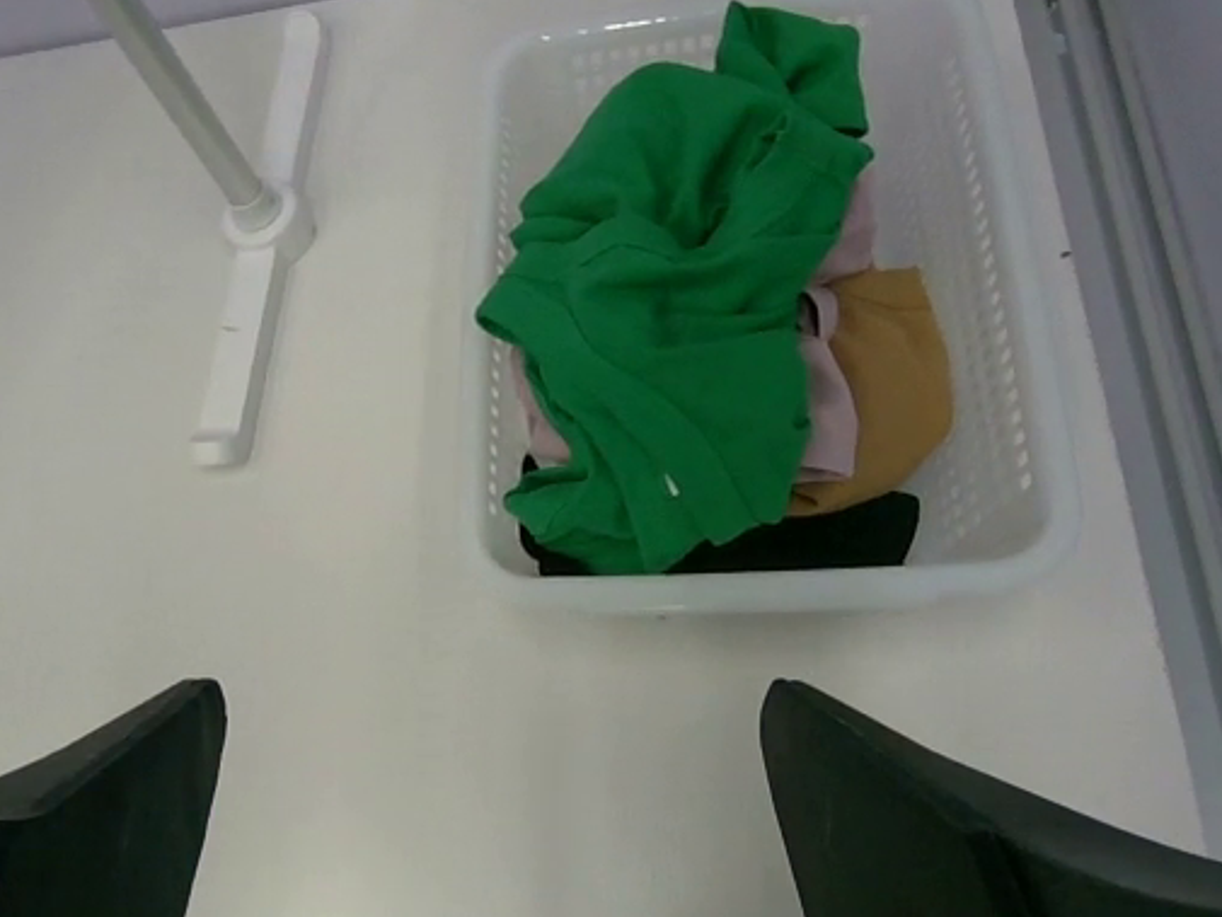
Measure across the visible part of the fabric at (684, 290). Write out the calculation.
Physical size ~ 13.3 cm
Opposite edges: (515, 253), (797, 315)
Size in pixels = sqrt((797 - 515)**2 + (315 - 253)**2) = 289 px
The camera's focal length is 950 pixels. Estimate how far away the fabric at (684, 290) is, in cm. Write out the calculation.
Distance = focal length * physical size / size in pixels = 950 * 13.3 / 289 = 43.7 cm
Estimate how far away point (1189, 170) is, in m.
0.534
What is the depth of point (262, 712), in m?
0.534
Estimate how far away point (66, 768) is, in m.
0.104
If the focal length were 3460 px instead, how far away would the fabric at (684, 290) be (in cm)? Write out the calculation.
Distance = focal length * physical size / size in pixels = 3460 * 13.3 / 289 = 159.2 cm
